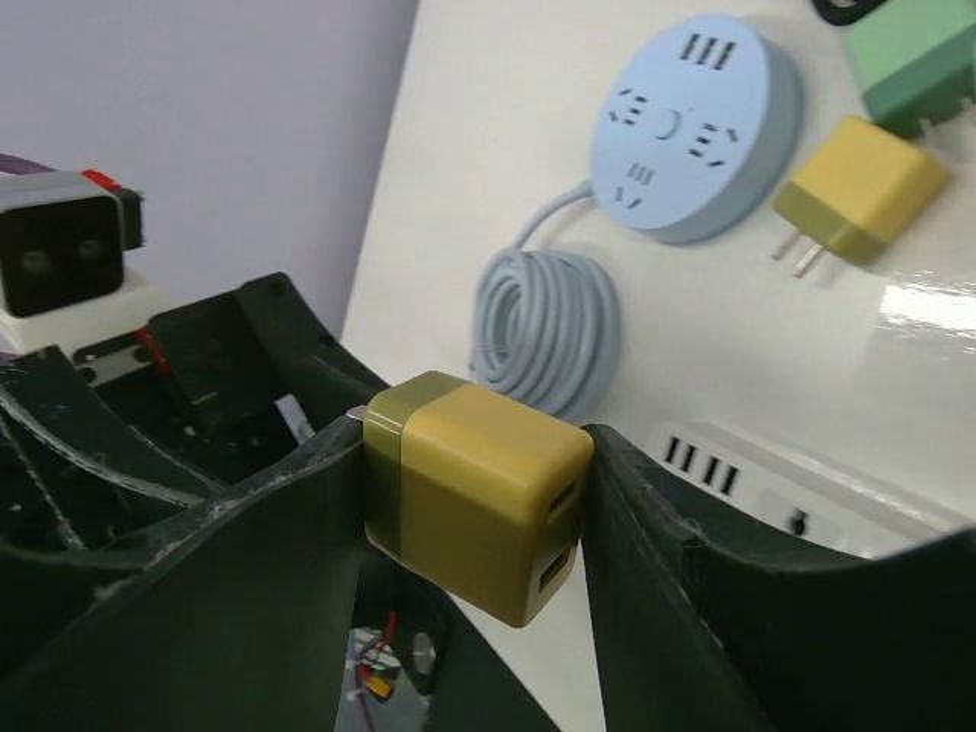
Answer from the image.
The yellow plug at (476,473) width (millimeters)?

roughly 48 millimeters

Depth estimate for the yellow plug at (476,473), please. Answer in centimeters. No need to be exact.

roughly 11 centimeters

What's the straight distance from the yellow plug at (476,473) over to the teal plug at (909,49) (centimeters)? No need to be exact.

roughly 23 centimeters

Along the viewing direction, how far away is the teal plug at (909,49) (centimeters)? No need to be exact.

roughly 22 centimeters

